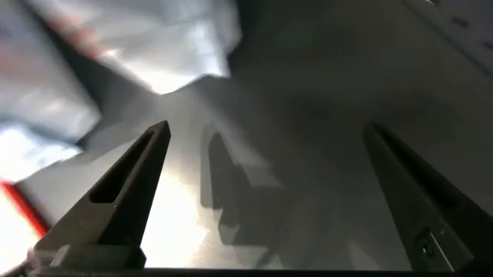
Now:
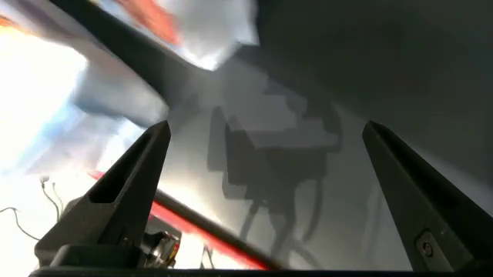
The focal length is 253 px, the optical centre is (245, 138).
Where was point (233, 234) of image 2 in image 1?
out of view
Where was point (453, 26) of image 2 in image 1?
[454, 129]
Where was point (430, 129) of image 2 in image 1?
[393, 251]
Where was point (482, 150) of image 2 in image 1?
out of view
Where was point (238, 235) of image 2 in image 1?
out of view
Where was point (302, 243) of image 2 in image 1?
out of view
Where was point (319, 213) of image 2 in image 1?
out of view
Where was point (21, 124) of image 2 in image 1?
out of view
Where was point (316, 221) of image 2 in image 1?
out of view
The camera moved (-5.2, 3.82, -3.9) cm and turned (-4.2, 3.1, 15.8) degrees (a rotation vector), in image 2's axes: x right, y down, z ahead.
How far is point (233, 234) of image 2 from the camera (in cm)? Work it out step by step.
Match in image 1: out of view, so can't triangulate
Estimated depth ≈ 20.2 cm
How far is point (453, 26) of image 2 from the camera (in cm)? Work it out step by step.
Match in image 1: (454, 129)
Lens distortion: small
With the camera's turn undone = (454, 129) rotated by (4.2, -3.1, -15.8) degrees = (422, 58)
Shift in y = 58 - 26 = 32 px
Pixels from centre = 58 - 138 = -80 px
Depth = (focal length × move down - pixels from centre × move ahead) / shift = (253 × 3.82 - (-80) × (-3.9)) / 32 = (966.46 - 312) / 32 = 654.46 / 32 = 20.5 cm
